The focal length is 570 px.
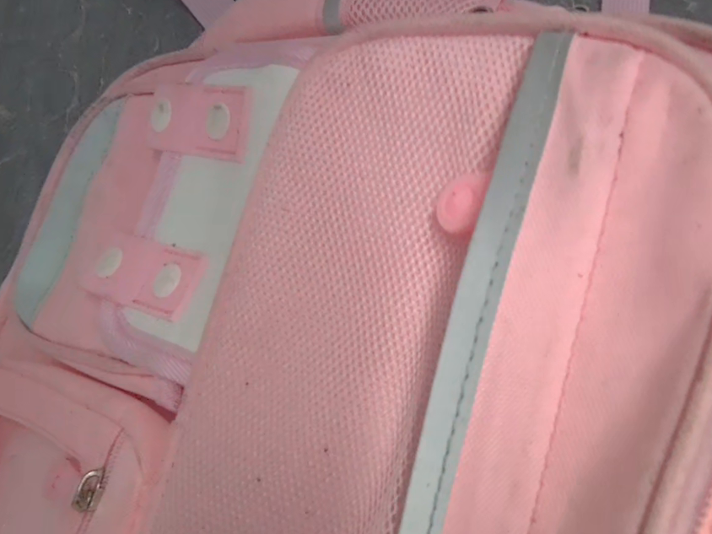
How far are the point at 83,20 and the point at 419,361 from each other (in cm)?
44.7

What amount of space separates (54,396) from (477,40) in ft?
0.676

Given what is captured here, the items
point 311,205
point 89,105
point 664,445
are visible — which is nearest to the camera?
point 664,445

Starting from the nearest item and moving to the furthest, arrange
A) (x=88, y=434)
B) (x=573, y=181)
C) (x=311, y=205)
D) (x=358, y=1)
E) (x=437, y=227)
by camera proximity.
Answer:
(x=573, y=181), (x=437, y=227), (x=311, y=205), (x=88, y=434), (x=358, y=1)

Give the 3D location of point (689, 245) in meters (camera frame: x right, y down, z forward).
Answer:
(0.066, -0.005, 0.101)

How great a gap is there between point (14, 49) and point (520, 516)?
1.713 ft

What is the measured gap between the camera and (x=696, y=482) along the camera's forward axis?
0.082 metres

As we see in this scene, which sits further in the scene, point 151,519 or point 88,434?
point 88,434

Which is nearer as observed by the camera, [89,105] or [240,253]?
[240,253]

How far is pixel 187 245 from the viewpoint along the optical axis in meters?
0.234

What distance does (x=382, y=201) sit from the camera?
5.94 inches

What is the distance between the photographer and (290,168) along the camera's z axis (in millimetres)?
174

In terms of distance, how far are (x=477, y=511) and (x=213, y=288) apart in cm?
13.5

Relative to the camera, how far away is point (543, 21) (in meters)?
0.145

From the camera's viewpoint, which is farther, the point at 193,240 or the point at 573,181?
the point at 193,240

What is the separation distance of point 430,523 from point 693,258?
7.3 cm

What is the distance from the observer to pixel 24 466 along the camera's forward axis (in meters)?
0.258

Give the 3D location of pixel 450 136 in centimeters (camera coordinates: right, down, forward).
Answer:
(2.4, -3.0, 14.5)

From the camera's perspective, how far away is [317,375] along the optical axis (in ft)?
0.491

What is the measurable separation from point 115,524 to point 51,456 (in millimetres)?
56

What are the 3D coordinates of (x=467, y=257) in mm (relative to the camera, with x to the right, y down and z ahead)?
(25, -2, 124)

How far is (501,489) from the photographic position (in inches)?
4.12

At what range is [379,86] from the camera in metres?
0.163
